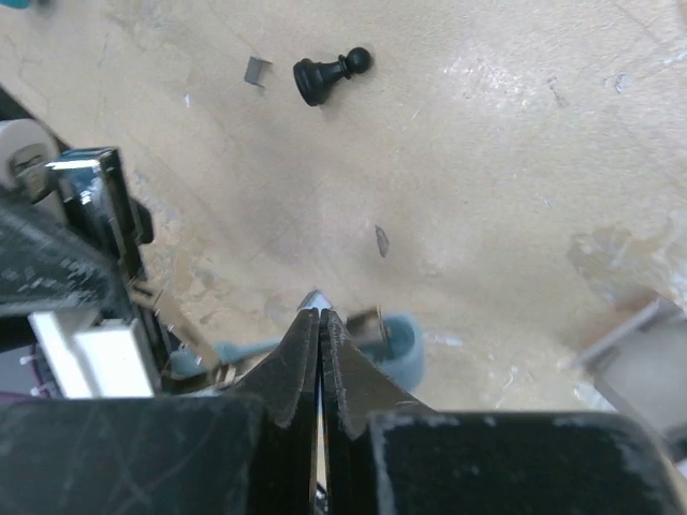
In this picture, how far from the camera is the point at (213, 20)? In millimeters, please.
250mm
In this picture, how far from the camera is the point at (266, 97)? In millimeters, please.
239mm
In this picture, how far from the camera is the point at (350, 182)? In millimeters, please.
221mm
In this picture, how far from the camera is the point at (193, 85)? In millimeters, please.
265mm
